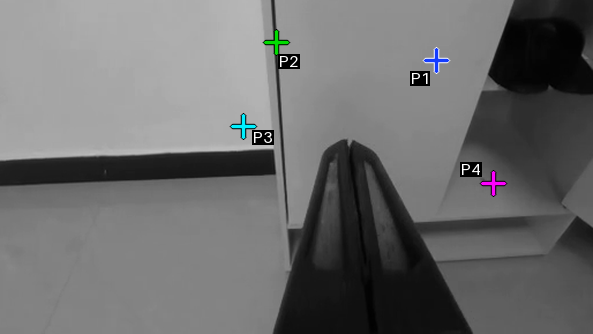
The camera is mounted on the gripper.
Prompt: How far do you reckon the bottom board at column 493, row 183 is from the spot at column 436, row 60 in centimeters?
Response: 36 centimeters

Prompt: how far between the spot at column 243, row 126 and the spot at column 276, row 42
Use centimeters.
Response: 43 centimeters

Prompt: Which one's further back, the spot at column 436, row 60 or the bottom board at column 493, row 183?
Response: the bottom board at column 493, row 183

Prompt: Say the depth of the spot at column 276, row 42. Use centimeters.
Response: 37 centimeters

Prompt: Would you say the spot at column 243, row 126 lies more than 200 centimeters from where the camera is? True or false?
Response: false

